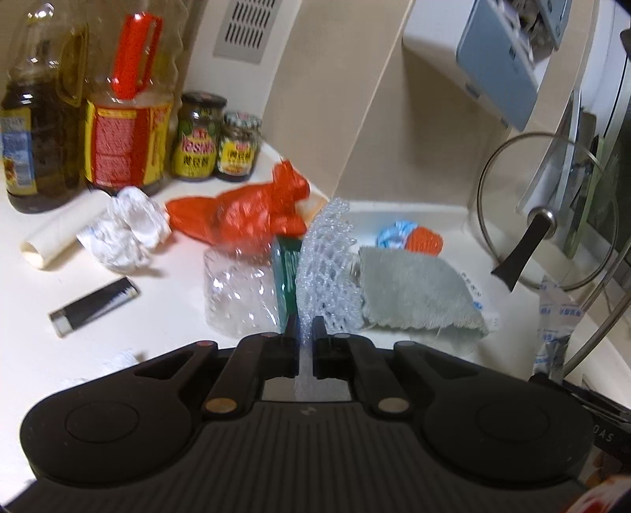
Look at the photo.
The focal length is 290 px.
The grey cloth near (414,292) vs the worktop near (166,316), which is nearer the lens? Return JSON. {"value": "worktop"}
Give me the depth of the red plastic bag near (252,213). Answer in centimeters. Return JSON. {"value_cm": 25.2}
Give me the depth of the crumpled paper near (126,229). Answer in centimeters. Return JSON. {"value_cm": 22.7}
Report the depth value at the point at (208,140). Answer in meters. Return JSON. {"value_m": 0.370}
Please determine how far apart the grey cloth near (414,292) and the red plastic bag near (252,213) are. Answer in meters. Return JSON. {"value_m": 0.161}
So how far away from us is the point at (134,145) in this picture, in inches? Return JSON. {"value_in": 10.7}
